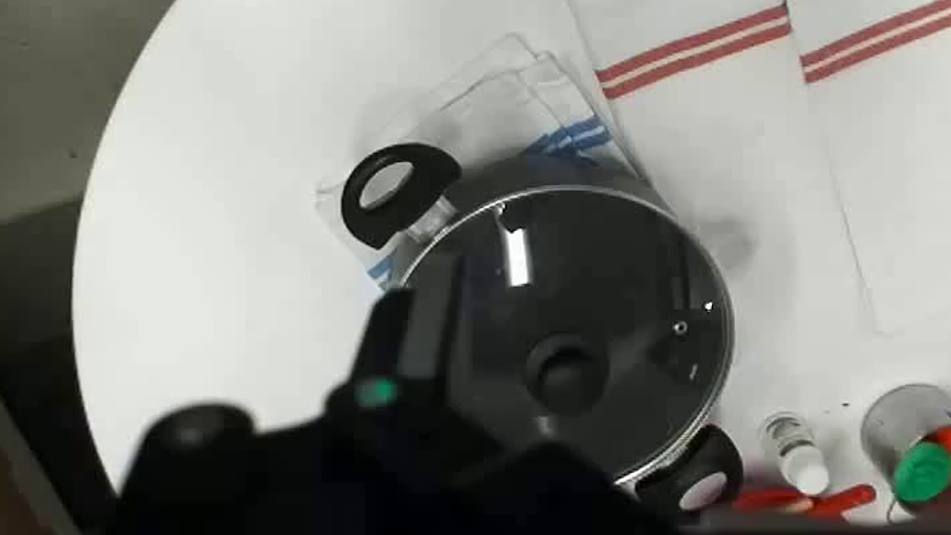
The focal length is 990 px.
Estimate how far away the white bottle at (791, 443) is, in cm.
82.3
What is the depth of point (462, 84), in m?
0.734
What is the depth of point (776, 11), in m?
0.740
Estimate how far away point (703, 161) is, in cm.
77.4
